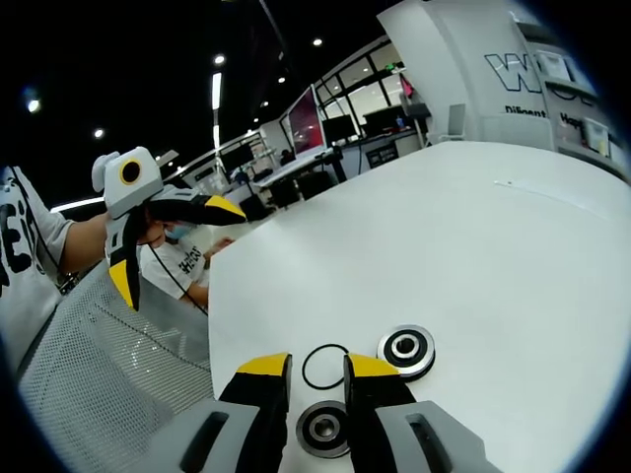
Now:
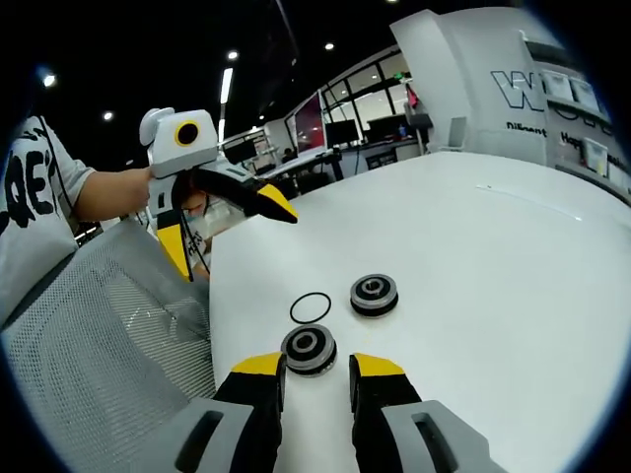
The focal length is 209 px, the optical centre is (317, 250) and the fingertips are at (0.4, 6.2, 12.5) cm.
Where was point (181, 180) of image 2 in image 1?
[134, 217]
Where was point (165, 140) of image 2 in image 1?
[112, 183]
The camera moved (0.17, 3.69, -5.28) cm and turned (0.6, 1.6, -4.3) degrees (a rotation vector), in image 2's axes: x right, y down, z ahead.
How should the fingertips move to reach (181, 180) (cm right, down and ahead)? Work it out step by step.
Match in image 1: (134, 217)
Lens distortion: too large to triangulate
Depth by eye ≈ 18.7 cm
Right of the camera ≈ -15.1 cm
Down from the camera ≈ -7.7 cm
From the fingertips = (right, down, depth) − fingertips = (-15.1, -7.7, 18.7) − (0.4, 6.2, 12.5) = (-15.5, -13.9, 6.2) cm
Between the fingers? no
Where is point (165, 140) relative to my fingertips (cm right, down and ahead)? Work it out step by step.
Match in image 1: (112, 183)
Lens distortion: too large to triangulate
Depth by eye ≈ 13.9 cm
Right of the camera ≈ -14.6 cm
Down from the camera ≈ -10.5 cm
From the fingertips = (right, down, depth) − fingertips = (-14.6, -10.5, 13.9) − (0.4, 6.2, 12.5) = (-15.0, -16.7, 1.4) cm
Between the fingers? no
